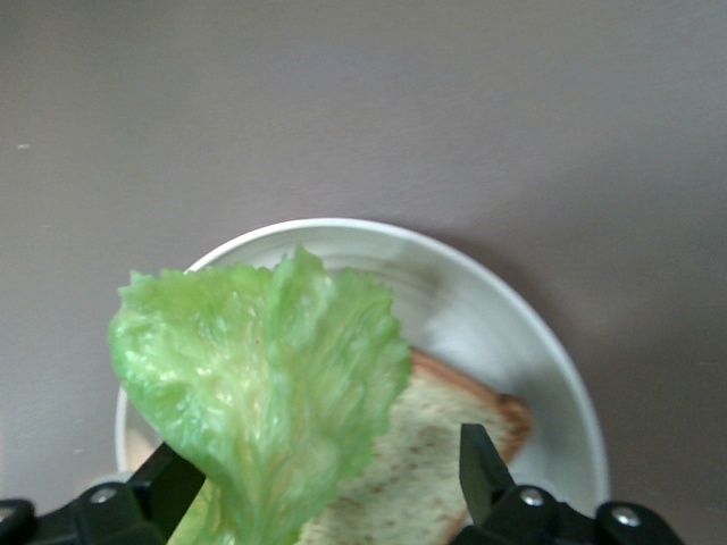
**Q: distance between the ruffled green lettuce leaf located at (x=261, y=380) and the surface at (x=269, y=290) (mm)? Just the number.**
25

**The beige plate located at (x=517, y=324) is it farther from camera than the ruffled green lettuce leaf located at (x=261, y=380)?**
yes

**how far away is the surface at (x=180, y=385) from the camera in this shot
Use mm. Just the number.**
117

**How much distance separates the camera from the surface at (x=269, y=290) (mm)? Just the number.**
124

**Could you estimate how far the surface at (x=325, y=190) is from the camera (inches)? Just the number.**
7.7

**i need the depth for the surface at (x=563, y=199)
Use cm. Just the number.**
17.1

